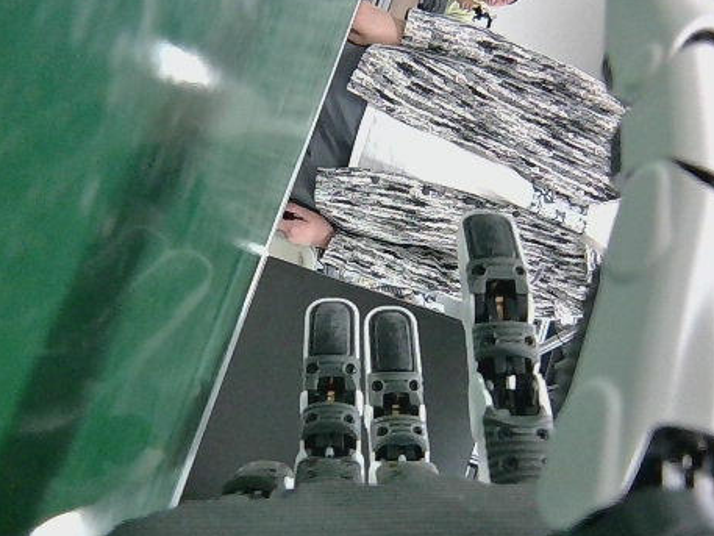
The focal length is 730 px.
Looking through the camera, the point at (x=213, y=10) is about 0.121 metres away.
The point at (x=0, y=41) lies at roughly 0.069 metres from the camera.
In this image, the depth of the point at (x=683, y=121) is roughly 0.087 metres.
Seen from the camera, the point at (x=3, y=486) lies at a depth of 0.103 metres.
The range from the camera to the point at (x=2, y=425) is 0.096 metres.
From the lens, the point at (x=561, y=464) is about 0.083 metres away.
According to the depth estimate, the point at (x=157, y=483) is 0.214 metres from the camera.
